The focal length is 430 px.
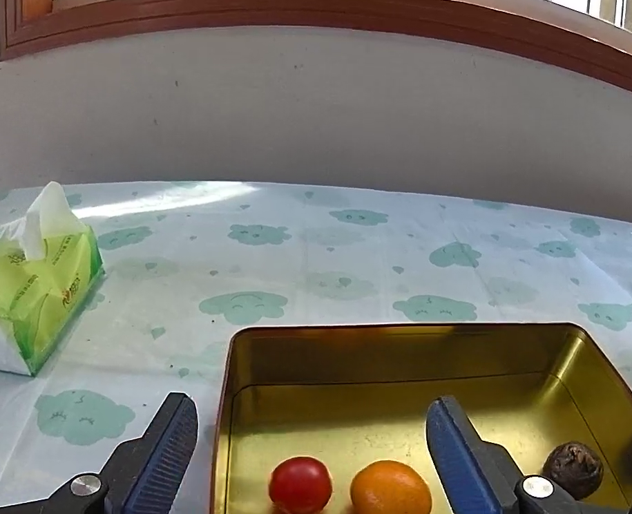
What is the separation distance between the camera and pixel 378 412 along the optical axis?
9.72 inches

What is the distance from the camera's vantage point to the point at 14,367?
237 millimetres

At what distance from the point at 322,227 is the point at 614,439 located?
13.81 inches

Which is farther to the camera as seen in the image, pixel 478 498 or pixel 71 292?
pixel 71 292

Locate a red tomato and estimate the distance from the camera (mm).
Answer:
[300, 486], 174 mm

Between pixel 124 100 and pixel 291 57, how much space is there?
0.930ft

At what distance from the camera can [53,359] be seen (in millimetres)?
260

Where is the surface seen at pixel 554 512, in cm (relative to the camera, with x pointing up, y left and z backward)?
(-4.8, -4.6, -6.1)

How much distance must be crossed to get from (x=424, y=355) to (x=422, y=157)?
463 mm

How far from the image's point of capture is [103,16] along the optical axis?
21.49 inches

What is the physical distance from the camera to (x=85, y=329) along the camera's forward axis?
0.293m

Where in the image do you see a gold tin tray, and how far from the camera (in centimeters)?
(378, 367), 25.9 centimeters

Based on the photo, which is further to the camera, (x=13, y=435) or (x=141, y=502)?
(x=13, y=435)

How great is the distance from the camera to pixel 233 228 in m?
0.452

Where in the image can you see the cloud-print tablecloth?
(378, 250)

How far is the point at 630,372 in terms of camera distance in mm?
280

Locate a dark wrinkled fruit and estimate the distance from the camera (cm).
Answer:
(575, 469), 18.0 cm

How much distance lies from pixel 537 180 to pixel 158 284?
0.616 m

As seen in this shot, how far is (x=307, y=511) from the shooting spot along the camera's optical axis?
0.171m

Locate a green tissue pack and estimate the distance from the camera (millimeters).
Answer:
(22, 295), 244 millimeters

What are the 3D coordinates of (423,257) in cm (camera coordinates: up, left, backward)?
(0.0, -10.9, -42.0)

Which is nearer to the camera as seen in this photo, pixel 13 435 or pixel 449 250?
pixel 13 435
